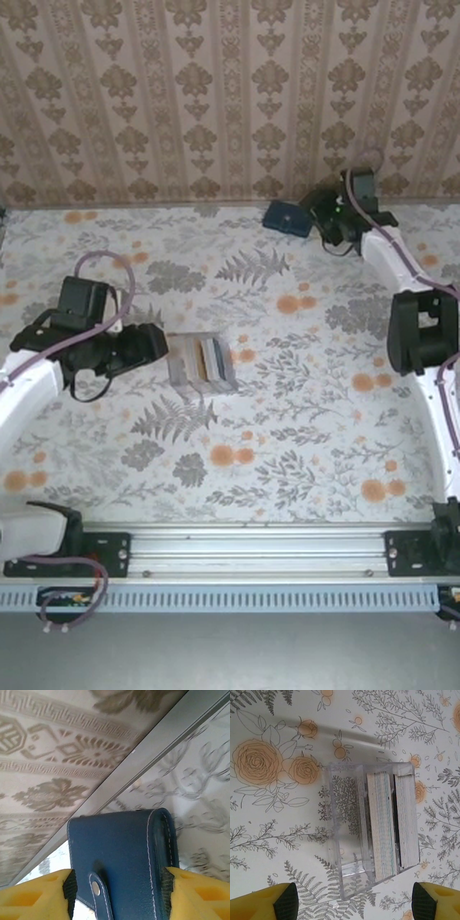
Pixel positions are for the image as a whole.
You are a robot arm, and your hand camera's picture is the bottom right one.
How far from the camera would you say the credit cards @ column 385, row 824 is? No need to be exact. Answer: Roughly 17 cm.
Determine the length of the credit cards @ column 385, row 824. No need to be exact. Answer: Roughly 8 cm.
